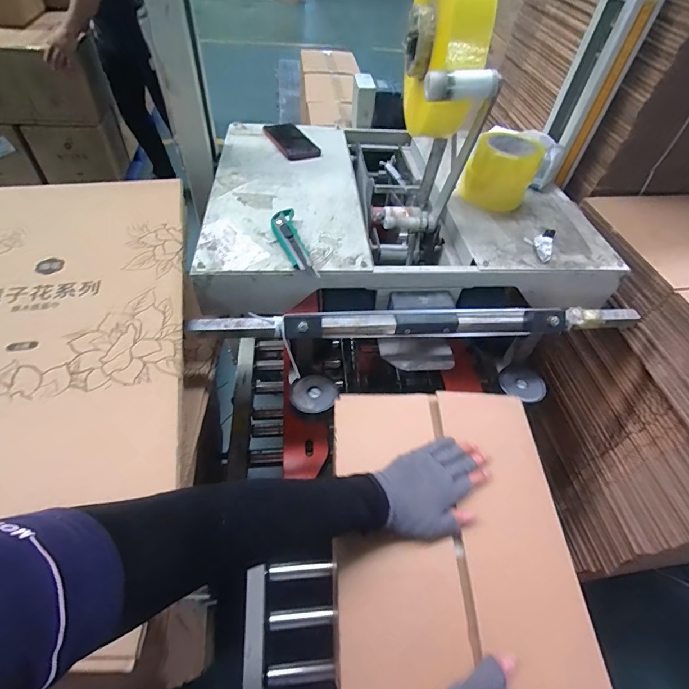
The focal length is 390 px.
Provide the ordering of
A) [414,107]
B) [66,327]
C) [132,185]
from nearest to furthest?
1. [66,327]
2. [414,107]
3. [132,185]

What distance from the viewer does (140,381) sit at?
1.455ft

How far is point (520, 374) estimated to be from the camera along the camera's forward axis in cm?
65.7

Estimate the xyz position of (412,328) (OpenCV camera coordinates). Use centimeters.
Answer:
(10.1, -2.4, 58.3)

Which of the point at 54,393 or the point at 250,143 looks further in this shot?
the point at 250,143

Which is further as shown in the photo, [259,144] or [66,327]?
[259,144]

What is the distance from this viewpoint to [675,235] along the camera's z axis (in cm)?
72.5

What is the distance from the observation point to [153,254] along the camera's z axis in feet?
1.898

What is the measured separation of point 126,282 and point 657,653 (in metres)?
1.719

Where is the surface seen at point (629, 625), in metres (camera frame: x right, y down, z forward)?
(0.898, 0.884, 1.225)

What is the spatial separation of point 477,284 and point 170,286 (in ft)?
1.516

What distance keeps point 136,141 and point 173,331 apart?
2.470 metres

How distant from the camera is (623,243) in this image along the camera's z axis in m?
0.699

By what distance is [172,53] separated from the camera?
0.629 m

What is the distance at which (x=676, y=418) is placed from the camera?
2.225 feet

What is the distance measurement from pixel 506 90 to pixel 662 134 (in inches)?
18.92

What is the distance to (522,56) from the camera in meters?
1.004

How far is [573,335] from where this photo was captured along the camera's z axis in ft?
2.846

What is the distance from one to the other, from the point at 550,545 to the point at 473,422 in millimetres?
175

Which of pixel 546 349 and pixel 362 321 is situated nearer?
pixel 362 321

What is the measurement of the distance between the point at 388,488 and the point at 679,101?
0.838m

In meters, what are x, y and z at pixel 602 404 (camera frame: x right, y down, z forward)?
(0.543, 0.126, 0.820)

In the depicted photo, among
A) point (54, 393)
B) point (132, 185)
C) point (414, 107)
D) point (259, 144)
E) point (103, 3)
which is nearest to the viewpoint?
point (54, 393)
